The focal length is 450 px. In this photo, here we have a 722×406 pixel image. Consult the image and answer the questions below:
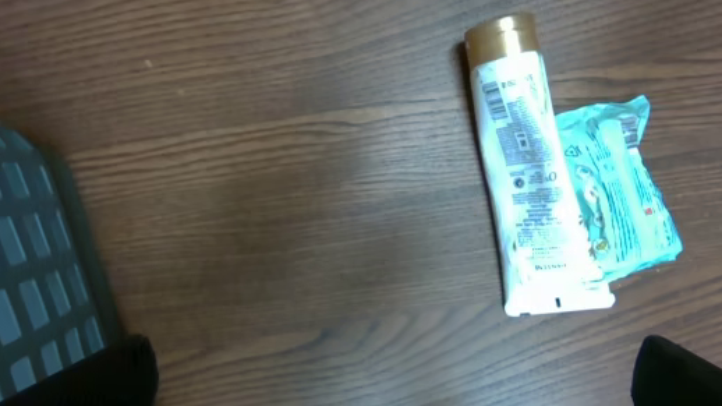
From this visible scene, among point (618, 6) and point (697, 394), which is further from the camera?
point (618, 6)

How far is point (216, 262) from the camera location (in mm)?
351

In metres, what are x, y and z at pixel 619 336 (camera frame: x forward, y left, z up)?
(0.346, -0.205, -0.106)

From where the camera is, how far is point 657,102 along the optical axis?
330mm

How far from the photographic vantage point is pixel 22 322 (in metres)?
0.23

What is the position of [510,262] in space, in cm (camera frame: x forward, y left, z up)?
(32.7, -11.0, -4.4)

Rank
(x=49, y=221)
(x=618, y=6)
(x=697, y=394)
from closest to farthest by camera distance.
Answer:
(x=697, y=394), (x=49, y=221), (x=618, y=6)

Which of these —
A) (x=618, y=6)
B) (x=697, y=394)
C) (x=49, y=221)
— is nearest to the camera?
(x=697, y=394)

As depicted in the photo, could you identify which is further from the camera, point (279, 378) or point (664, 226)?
point (279, 378)

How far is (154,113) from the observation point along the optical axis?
342mm

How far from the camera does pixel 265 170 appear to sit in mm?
344

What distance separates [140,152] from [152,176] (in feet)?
0.06

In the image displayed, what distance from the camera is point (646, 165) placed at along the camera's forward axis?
334 millimetres

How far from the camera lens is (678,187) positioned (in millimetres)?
335

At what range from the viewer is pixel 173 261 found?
1.154 ft

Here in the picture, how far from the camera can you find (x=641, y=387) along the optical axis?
3.17 inches

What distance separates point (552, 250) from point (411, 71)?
0.16 metres

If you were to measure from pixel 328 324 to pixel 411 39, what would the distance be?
0.735 ft

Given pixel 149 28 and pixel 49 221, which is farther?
pixel 149 28

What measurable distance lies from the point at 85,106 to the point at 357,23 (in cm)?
21.0

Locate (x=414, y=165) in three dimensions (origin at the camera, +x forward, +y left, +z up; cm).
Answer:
(34.0, -4.1, 2.8)

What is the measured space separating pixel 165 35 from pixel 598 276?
0.36m

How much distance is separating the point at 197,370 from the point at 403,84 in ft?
0.89
